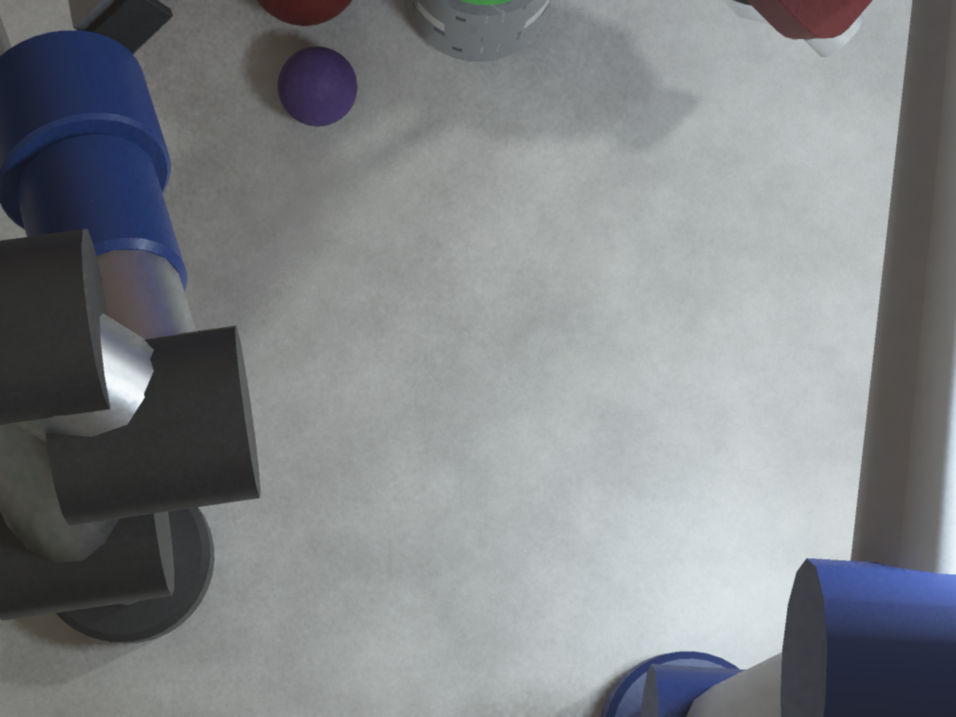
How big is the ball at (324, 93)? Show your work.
Actual span ≈ 4.2 cm
Edges: (288, 58), (345, 114)
Apparent span = √((345 − 288)² + (114 − 58)²) = 80 px
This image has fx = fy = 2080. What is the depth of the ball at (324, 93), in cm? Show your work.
Distance from the camera = focal length × actual span ÷ apparent span = 2080 × 4.2 ÷ 80 = 109.2 cm
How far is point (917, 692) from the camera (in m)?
0.571
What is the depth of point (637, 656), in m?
1.095
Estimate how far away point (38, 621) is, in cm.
108.4
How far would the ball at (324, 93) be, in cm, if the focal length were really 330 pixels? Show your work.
Distance from the camera = focal length × actual span ÷ apparent span = 330 × 4.2 ÷ 80 = 17.3 cm
